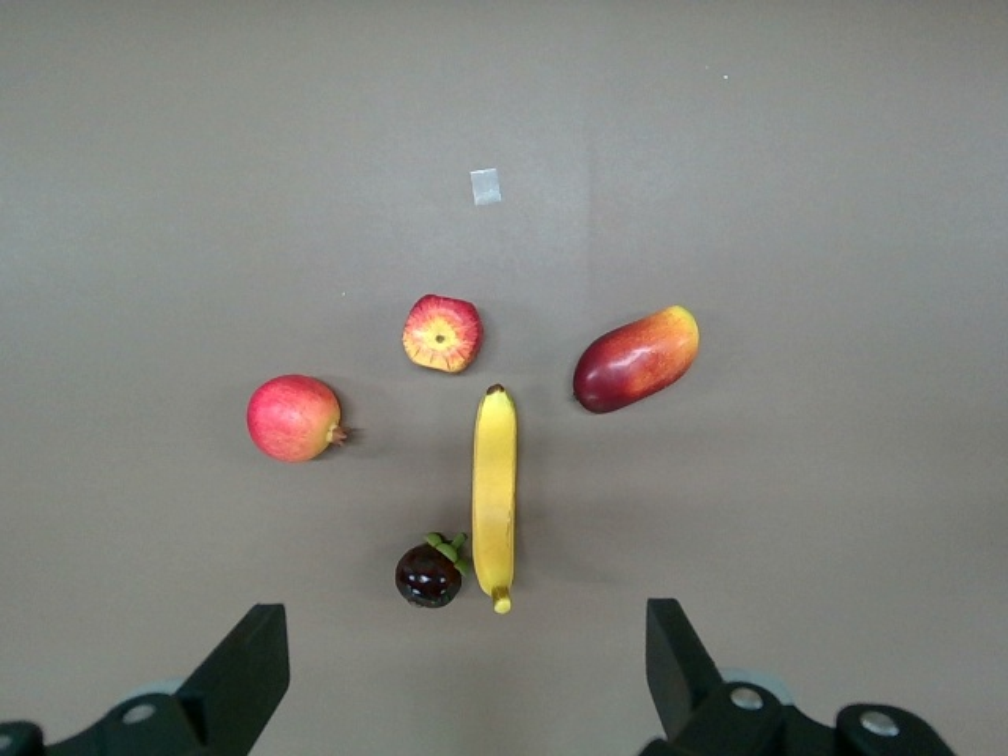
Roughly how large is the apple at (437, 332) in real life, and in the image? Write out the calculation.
Physical span ≈ 6.4 cm
Endpoints: (405, 325), (481, 342)
Span in pixels = √((481 - 405)² + (342 - 325)²) = 78 px
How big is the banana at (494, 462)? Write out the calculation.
Physical span ≈ 18.4 cm
Endpoints: (491, 600), (496, 386)
Span in pixels = √((496 - 491)² + (600 - 386)²) = 214 px
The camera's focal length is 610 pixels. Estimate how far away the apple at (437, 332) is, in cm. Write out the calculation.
Depth = focal length · physical span / span in pixels = 610 · 6.4 / 78 = 50.1 cm
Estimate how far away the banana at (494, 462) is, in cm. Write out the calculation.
Depth = focal length · physical span / span in pixels = 610 · 18.4 / 214 = 52.4 cm
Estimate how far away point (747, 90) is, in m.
0.527
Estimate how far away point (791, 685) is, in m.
0.608
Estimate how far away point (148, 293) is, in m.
0.568
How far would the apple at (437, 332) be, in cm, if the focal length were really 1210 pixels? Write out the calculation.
Depth = focal length · physical span / span in pixels = 1210 · 6.4 / 78 = 99.3 cm
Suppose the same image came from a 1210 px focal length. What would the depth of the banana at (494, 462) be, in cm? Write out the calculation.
Depth = focal length · physical span / span in pixels = 1210 · 18.4 / 214 = 104.0 cm
